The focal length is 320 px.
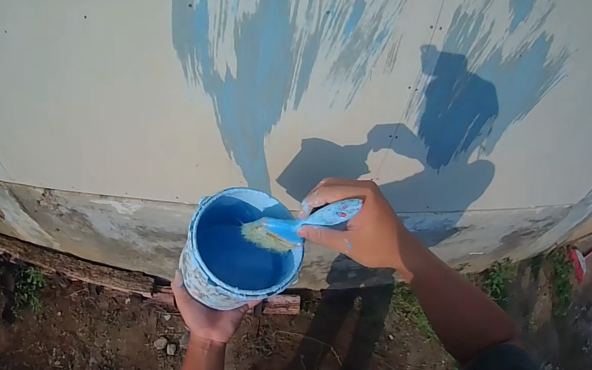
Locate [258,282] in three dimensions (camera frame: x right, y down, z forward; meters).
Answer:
(-0.060, 0.164, 0.508)

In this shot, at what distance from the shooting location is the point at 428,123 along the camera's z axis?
0.675 m

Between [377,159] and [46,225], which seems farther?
[46,225]

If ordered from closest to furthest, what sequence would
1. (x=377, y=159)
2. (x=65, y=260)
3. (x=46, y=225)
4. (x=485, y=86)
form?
(x=485, y=86) < (x=377, y=159) < (x=46, y=225) < (x=65, y=260)

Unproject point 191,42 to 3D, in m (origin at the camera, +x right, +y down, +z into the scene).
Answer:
(-0.184, -0.251, 0.496)

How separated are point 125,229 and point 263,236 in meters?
0.815

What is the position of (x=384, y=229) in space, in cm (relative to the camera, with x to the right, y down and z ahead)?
(9.6, 4.9, 33.0)

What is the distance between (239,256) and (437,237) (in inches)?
34.59

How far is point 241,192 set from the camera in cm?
43.7

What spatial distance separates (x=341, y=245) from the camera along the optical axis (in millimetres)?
336

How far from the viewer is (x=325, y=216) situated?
0.342 meters

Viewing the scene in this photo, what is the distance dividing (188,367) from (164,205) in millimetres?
583

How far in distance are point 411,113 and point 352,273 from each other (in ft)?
3.080

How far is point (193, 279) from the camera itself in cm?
42.6

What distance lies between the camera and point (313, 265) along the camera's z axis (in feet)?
4.169

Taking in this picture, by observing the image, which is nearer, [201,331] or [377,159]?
[201,331]

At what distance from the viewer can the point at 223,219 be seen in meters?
0.480

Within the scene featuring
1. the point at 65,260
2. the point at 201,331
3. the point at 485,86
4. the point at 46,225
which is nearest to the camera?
the point at 201,331

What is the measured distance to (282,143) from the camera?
0.713 metres

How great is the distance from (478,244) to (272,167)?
105.0 cm

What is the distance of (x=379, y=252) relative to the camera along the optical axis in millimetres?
332

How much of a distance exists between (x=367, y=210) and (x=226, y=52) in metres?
0.378

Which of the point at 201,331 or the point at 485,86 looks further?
the point at 485,86
